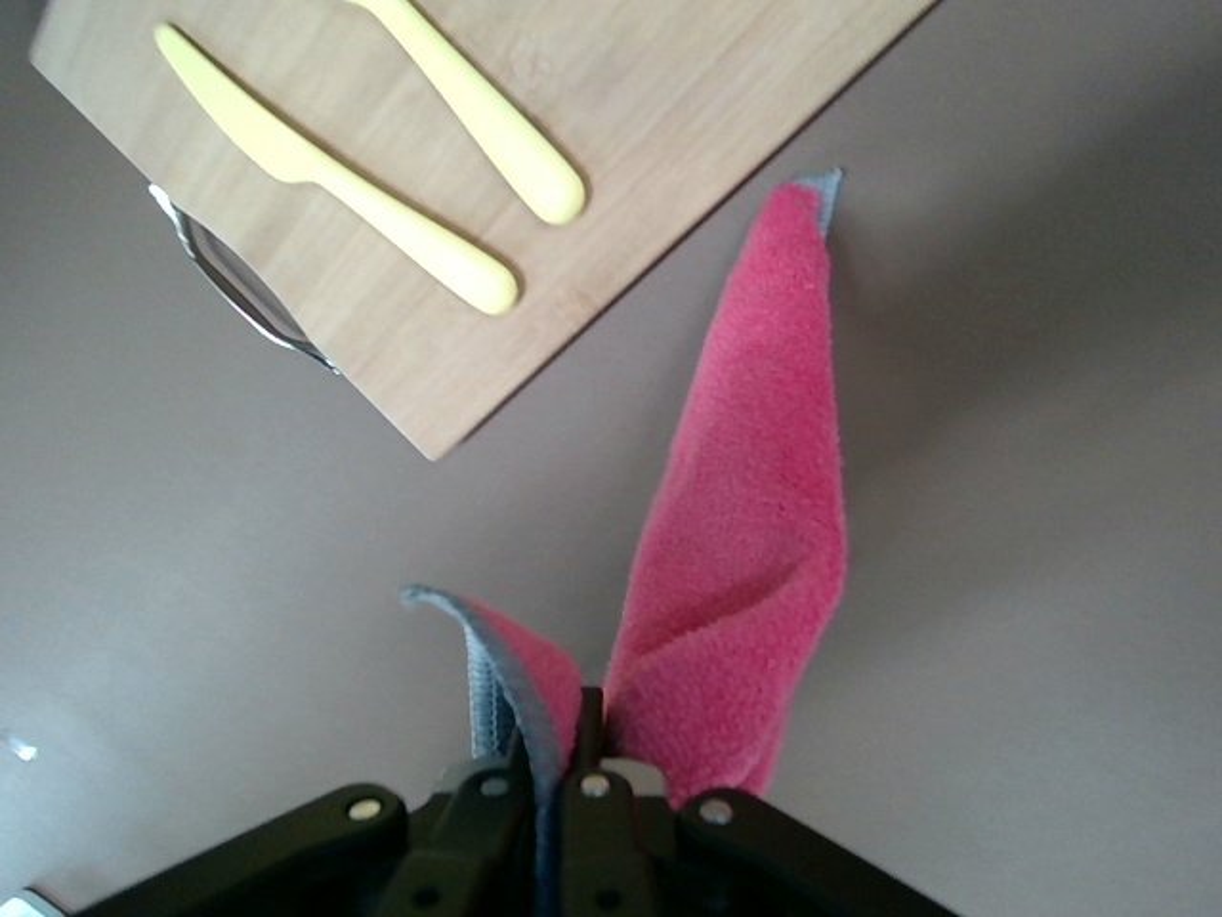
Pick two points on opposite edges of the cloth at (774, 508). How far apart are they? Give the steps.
True span ~ 5.5 cm
Opposite edges: (664, 472), (844, 531)
Span in the image = sqrt((844 - 664)**2 + (531 - 472)**2) = 189 px
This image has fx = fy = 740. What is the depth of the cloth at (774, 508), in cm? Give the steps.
Distance = focal length * true span / span in the image = 740 * 5.5 / 189 = 21.5 cm
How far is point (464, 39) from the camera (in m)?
0.266
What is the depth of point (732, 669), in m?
0.160
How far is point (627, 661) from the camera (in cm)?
18.0
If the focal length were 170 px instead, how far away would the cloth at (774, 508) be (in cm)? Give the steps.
Distance = focal length * true span / span in the image = 170 * 5.5 / 189 = 4.9 cm
